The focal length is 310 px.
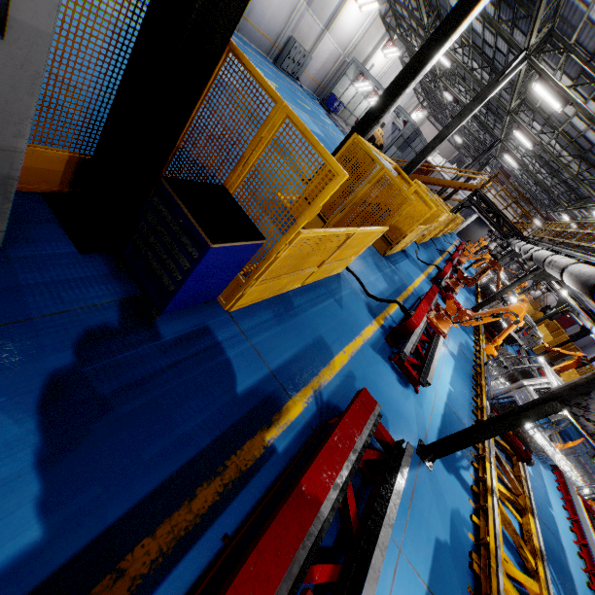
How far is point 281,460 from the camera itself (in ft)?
10.7

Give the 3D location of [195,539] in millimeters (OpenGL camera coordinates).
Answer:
(-770, -1835, -2356)

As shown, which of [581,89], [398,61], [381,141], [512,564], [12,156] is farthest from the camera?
[398,61]

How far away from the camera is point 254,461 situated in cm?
305

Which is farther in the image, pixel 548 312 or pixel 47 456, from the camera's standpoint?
pixel 548 312

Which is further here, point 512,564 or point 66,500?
point 512,564

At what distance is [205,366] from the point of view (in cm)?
336

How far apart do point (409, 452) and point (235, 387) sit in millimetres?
2555

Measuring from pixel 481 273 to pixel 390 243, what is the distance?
516 cm

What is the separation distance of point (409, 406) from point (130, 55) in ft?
20.1

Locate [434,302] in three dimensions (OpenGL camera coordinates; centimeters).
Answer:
(446, -18, -1008)

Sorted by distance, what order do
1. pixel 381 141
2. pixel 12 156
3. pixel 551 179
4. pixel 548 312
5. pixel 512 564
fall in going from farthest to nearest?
pixel 381 141 > pixel 551 179 > pixel 548 312 > pixel 512 564 > pixel 12 156

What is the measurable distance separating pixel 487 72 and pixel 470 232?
98.9 ft

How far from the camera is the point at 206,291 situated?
3445 mm

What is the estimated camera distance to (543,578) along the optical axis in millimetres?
4707

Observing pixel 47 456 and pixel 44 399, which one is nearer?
pixel 47 456

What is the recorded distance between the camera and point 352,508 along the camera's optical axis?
10.6 ft

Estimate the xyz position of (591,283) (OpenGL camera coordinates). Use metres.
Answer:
(4.67, 0.22, -4.87)

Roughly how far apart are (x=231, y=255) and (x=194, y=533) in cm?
233

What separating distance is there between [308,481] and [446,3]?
1014 inches

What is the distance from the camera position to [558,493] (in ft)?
26.4

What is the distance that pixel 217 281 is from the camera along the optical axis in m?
3.41

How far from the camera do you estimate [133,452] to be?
2.44m
